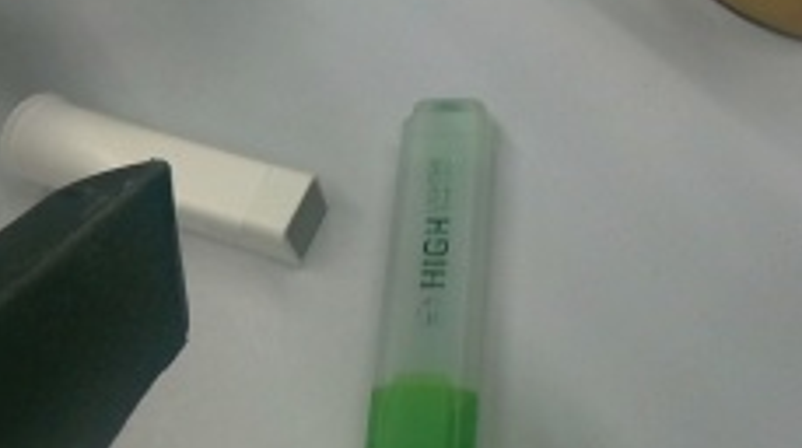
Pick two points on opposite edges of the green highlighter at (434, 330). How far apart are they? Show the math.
Actual size ≈ 2.2 cm
Opposite edges: (382, 327), (476, 333)
Size in pixels = √((476 - 382)² + (333 - 327)²) = 94 px
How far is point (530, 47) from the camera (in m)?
0.241
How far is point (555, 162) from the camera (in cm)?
21.5
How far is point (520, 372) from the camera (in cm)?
18.2
